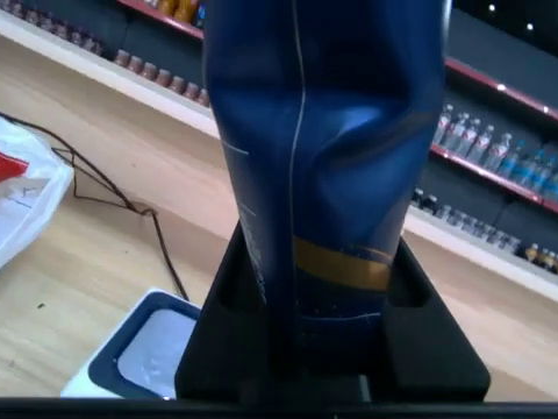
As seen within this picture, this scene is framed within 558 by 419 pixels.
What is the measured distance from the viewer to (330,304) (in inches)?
2.64

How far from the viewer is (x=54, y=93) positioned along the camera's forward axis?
574 mm

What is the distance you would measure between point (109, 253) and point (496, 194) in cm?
189.1

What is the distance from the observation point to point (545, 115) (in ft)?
5.947

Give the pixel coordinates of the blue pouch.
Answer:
(324, 151)

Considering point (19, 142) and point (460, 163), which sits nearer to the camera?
point (19, 142)

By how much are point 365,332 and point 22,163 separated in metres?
0.343

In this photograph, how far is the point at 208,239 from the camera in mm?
574

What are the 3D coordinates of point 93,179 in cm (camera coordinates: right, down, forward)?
(-27.1, -4.3, 56.4)

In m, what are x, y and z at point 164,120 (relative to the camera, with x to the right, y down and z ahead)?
(-0.168, -0.130, 0.565)

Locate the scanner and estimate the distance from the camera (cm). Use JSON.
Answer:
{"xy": [143, 356], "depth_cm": 23.0}

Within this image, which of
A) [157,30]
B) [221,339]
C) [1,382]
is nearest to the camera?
[221,339]

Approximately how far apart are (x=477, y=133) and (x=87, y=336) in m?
2.003

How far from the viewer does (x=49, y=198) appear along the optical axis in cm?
33.3

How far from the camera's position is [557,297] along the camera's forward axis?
18.70 inches

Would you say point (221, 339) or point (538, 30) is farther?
point (538, 30)

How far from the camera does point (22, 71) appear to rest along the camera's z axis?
57.0cm

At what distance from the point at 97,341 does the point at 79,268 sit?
10.3cm

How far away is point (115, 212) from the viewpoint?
52.1cm
